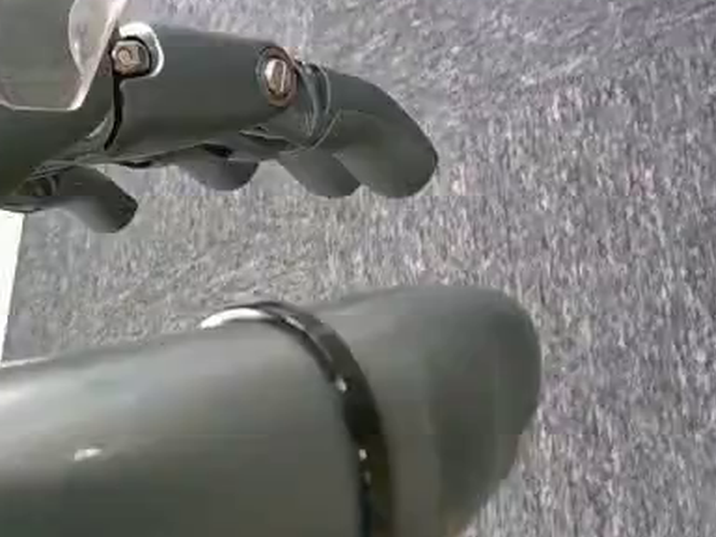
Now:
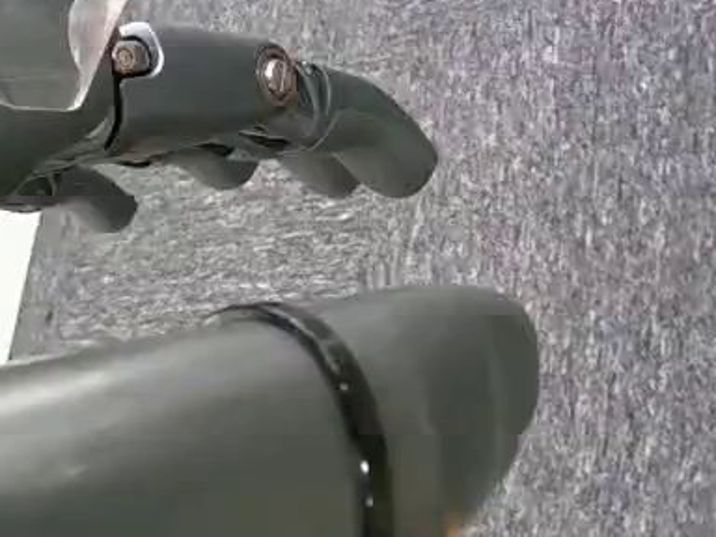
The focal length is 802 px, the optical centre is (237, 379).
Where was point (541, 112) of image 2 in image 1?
[460, 236]
